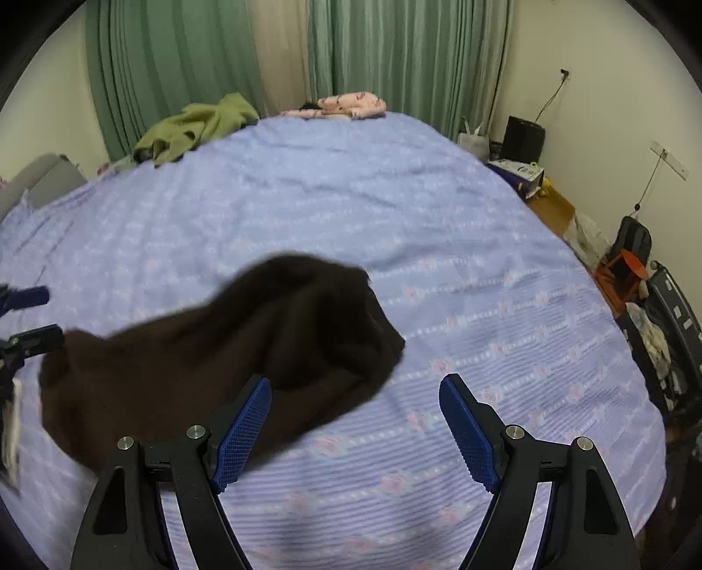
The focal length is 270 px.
Which of these two is further from the camera: pixel 441,523, the bed at 439,228? Answer: The bed at 439,228.
How much further from the lens than pixel 420,436 is pixel 279,194? Answer: Approx. 238mm.
Which lies at the greater depth: pixel 504,184 or pixel 503,378? Answer: Pixel 504,184.
Can you tell how far pixel 257,520 is from the camera? Answer: Approx. 168mm.
